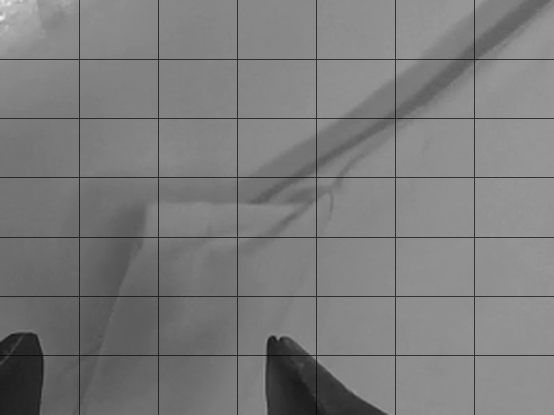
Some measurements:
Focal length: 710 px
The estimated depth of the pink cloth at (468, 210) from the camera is two hundred thirty-one millimetres.
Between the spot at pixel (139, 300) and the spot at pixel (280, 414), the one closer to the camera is the spot at pixel (280, 414).
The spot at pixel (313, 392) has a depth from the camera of one hundred eight millimetres.
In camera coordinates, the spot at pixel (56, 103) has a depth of one hundred seventy-eight millimetres.
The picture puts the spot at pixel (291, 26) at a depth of one hundred ninety-eight millimetres.
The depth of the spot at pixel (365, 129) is two hundred thirteen millimetres.
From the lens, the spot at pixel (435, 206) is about two hundred twenty-seven millimetres away.
